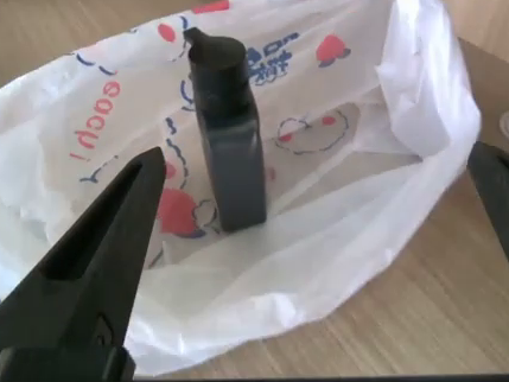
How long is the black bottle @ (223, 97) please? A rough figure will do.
I make the black bottle @ (223, 97) about 133 mm.
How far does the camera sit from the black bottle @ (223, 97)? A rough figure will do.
It's 220 mm away.
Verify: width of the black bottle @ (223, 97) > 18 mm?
yes
